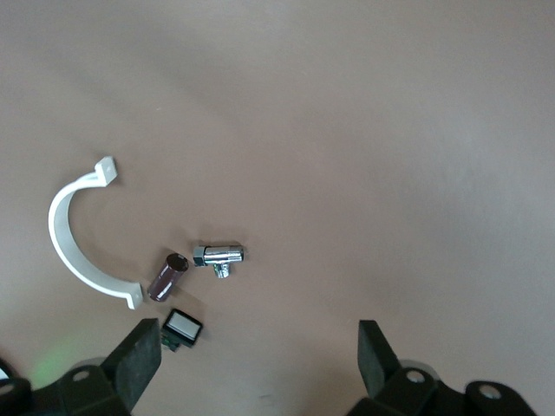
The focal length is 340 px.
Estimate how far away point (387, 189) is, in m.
0.36
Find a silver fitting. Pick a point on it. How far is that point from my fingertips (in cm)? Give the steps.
Where the fingertips would meet: at (259, 338), depth ≈ 16.4 cm
Silver fitting: at (218, 257), depth ≈ 39.3 cm
Ahead = object depth - fingertip depth = 39.3 - 16.4 = 22.9 cm
Right of the fingertips ≈ -6.1 cm
Down from the fingertips ≈ -0.8 cm
Distance = sqrt(ahead^2 + right^2 + down^2) = sqrt(22.9^2 + (-6.1)^2 + (-0.8)^2) = 23.7 cm
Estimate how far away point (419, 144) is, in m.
0.33
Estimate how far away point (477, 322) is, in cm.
41.7
